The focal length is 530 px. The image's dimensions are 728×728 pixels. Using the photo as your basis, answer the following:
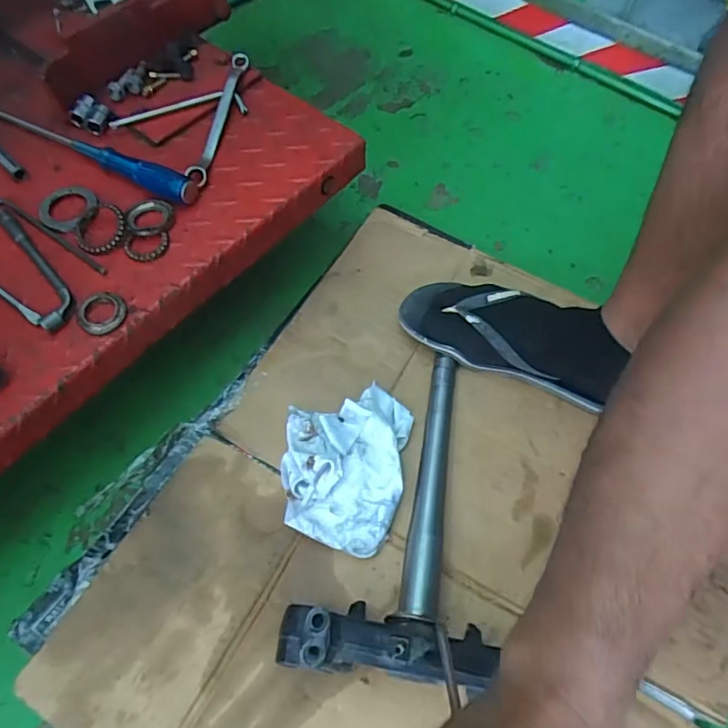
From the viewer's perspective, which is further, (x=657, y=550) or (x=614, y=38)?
(x=614, y=38)

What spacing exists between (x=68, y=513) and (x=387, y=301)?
1.315 ft

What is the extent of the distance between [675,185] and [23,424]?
505 mm

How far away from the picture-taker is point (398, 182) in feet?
2.393

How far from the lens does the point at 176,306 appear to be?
472 mm

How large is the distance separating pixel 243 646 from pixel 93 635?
128mm

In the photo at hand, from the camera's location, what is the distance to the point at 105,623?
1.510ft

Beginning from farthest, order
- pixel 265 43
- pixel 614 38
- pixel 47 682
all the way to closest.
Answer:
pixel 265 43 → pixel 614 38 → pixel 47 682

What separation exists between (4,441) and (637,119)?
899 mm

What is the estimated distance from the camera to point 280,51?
0.865 metres

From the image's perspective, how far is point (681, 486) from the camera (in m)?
0.246

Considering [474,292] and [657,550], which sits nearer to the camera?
[657,550]

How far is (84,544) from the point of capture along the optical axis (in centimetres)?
50.6

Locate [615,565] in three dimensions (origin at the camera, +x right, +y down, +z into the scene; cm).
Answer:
(11.5, 9.2, 24.2)

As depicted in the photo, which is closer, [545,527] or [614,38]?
[545,527]

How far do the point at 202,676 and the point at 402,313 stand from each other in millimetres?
390

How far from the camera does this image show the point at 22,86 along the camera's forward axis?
0.590m

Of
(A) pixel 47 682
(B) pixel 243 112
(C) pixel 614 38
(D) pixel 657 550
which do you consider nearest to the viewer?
(D) pixel 657 550

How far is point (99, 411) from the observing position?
549 mm

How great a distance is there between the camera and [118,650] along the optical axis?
0.451 m

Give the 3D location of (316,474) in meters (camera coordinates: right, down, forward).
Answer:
(-0.044, 0.102, 0.489)

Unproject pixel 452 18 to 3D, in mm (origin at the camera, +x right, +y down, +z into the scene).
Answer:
(152, -590, 906)

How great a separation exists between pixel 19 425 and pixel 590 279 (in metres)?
0.616
